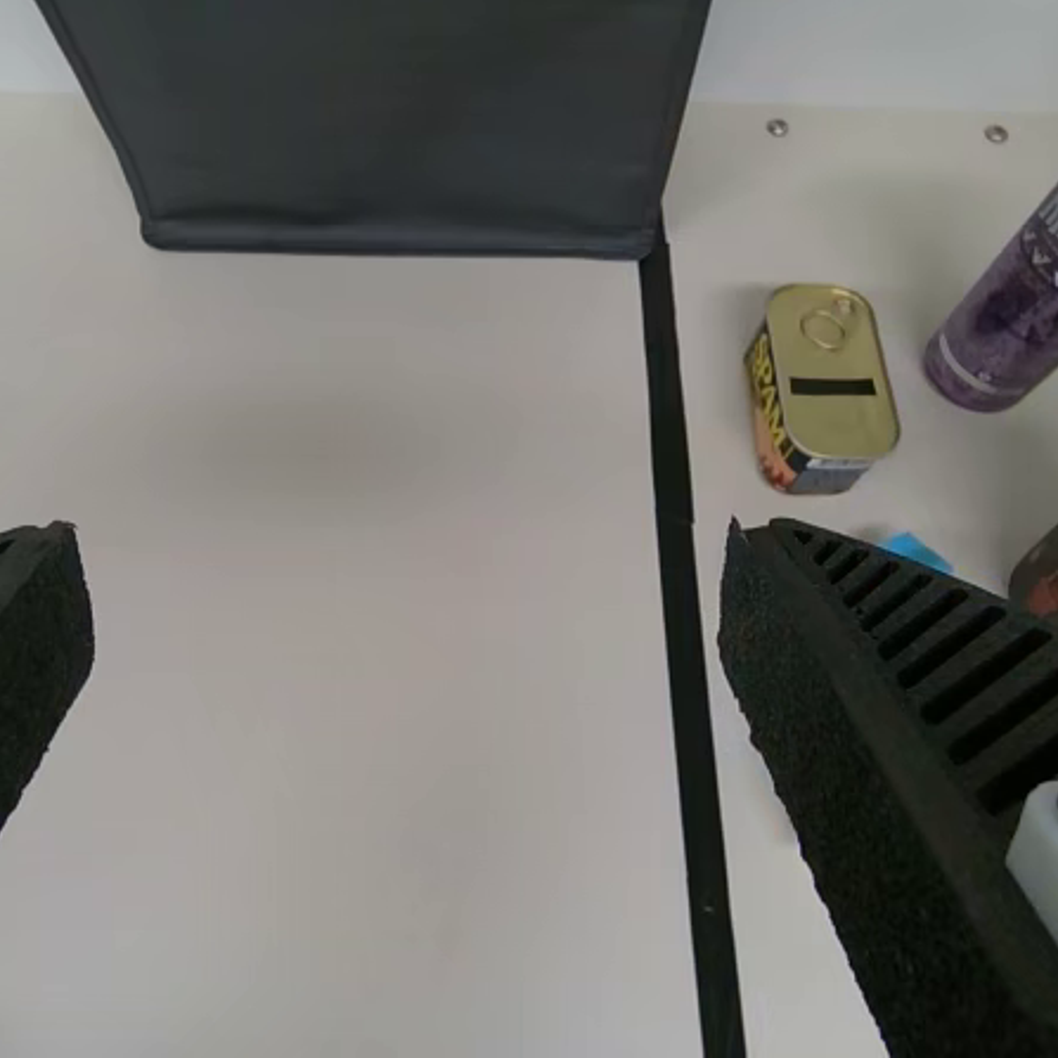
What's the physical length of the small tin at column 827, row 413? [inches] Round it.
4
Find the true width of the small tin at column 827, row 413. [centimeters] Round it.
6
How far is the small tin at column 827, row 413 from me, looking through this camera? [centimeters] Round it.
45
